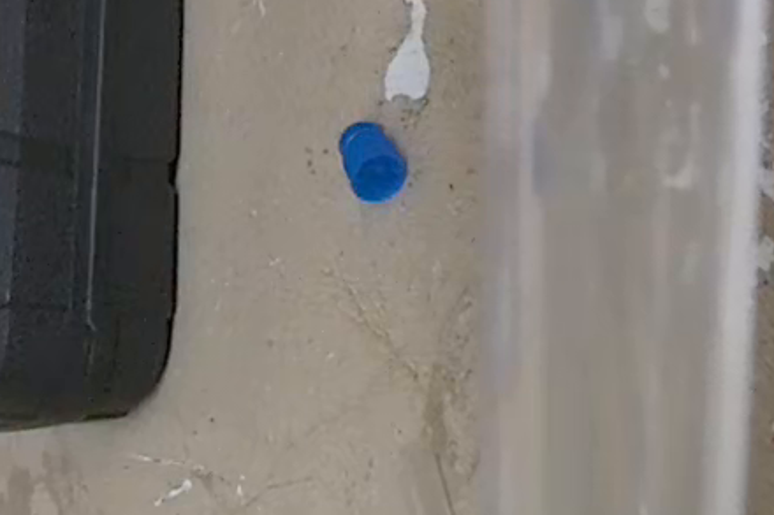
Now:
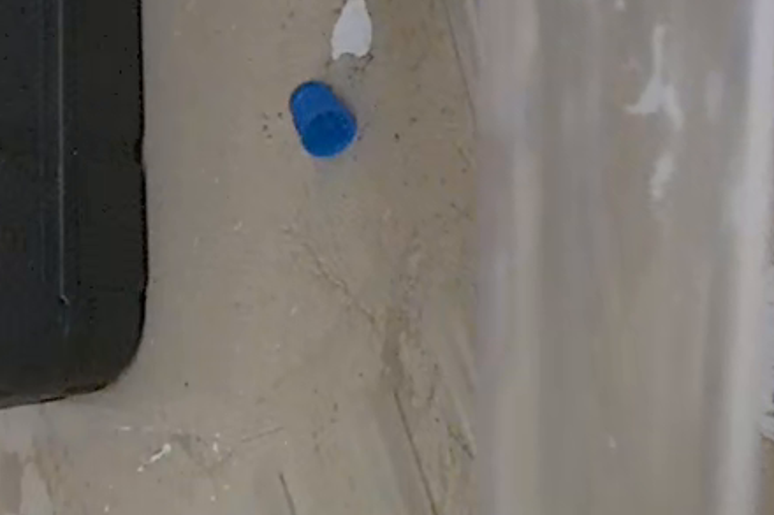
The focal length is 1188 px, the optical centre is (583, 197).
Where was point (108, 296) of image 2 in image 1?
[134, 322]
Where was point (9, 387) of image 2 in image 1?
[29, 412]
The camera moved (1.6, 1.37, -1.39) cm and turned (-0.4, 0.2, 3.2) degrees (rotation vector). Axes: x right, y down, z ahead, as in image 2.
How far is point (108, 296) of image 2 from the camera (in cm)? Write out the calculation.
In image 1: (134, 322)
Lens distortion: small
With the camera's turn undone = (134, 322) rotated by (0.4, -0.2, -3.2) degrees = (137, 339)
Parallax in y = 339 - 296 = 43 px
Pixels from centre = 339 - 197 = 142 px
Depth = (focal length * move down - pixels from centre * move ahead) / parallax = (1188 * 1.37 - 142 * (-1.39)) / 43 = (1627.56 - (-197.38)) / 43 = 1824.94 / 43 = 42.4 cm
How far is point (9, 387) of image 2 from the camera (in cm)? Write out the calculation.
In image 1: (29, 412)
Lens distortion: small, but non-square pixels can throw off triangulation
Depth ≈ 41.0 cm
